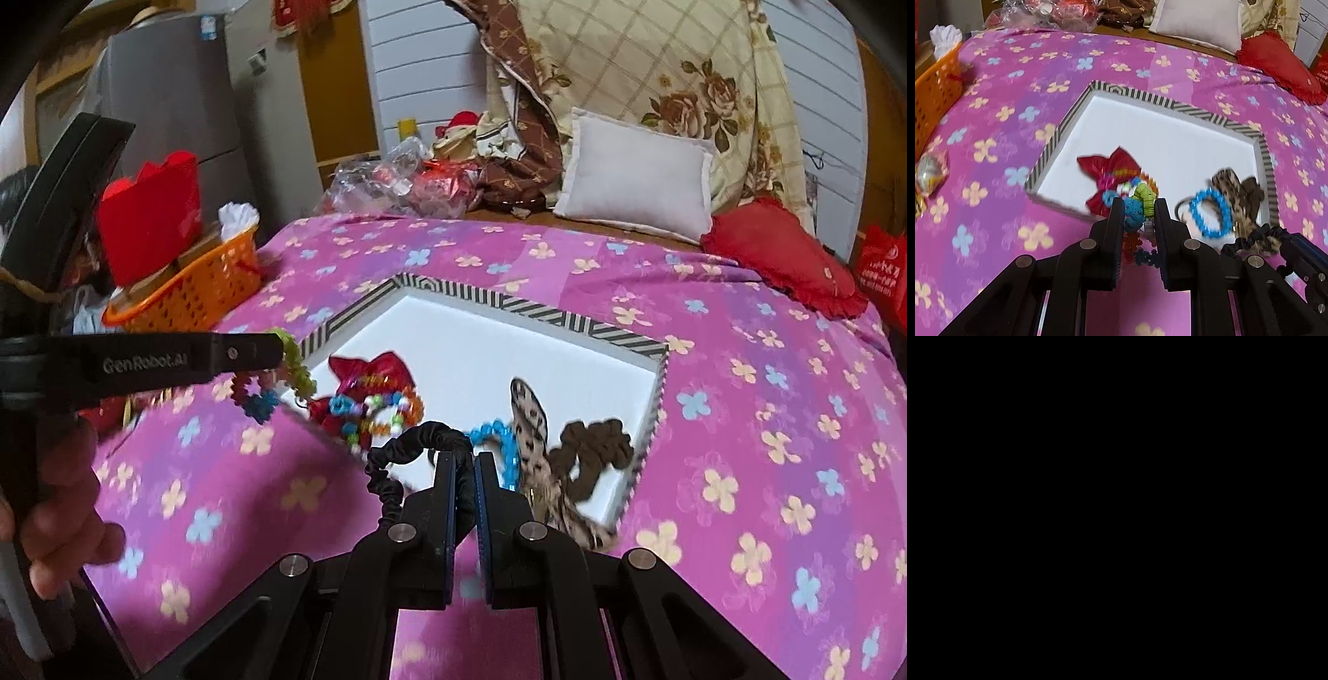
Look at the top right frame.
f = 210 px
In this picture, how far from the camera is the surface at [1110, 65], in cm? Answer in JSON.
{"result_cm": 45.2}

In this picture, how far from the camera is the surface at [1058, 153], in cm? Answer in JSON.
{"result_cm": 29.3}

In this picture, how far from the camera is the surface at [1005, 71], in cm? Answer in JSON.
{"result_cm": 40.6}

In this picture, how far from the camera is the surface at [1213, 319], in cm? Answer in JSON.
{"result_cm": 4.4}

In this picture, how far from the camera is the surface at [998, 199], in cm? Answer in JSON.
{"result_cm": 24.9}

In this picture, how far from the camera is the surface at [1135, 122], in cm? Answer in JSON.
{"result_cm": 34.3}

